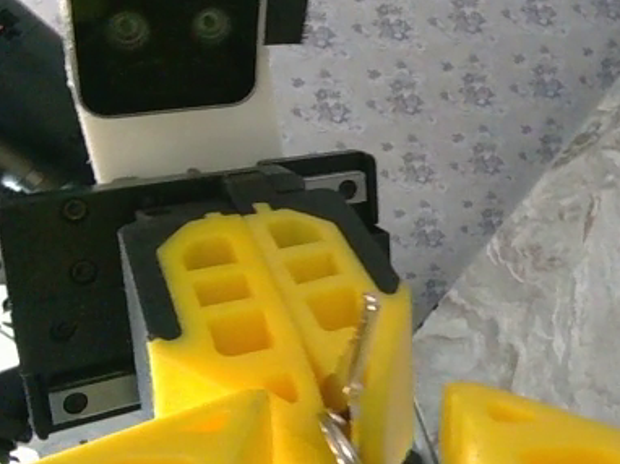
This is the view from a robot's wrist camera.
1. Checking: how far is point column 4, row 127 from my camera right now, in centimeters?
The depth is 20.4 cm.
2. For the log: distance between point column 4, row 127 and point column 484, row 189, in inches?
They're about 25.5 in apart.
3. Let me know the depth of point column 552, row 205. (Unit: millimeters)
That's 645 mm.
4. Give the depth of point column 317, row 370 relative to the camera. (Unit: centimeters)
Somewhere near 11.0 cm.
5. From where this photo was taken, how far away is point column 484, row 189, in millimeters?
771 mm, roughly.
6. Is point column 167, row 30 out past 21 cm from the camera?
no
